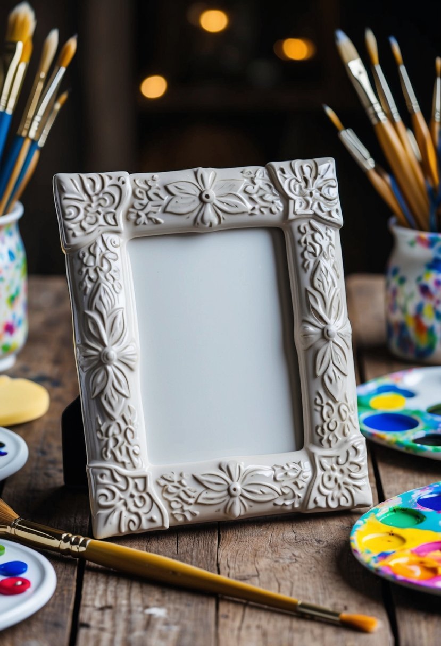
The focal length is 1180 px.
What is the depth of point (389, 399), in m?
0.836
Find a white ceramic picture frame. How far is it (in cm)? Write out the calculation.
Location: (121, 356)
Opposite edges: (180, 170), (237, 517)
Size in the image = √((237 - 180)² + (517 - 170)²) = 352 px
Real size ≈ 20.4 cm
Distance from the camera = focal length · real size / size in the image = 1180 · 20.4 / 352 = 68.4 cm
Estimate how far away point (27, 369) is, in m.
0.960
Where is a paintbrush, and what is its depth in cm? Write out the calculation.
Location: (382, 130)
Opposite edges: (338, 31), (425, 224)
Size in the image = √((425 - 338)² + (224 - 31)²) = 212 px
Real size ≈ 16.5 cm
Distance from the camera = focal length · real size / size in the image = 1180 · 16.5 / 212 = 91.8 cm
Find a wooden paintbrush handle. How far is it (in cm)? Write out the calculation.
Location: (180, 574)
Opposite edges: (81, 552), (297, 606)
Size in the image = √((297 - 81)² + (606 - 552)²) = 223 px
Real size ≈ 11.8 cm
Distance from the camera = focal length · real size / size in the image = 1180 · 11.8 / 223 = 62.4 cm
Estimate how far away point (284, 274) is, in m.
0.706
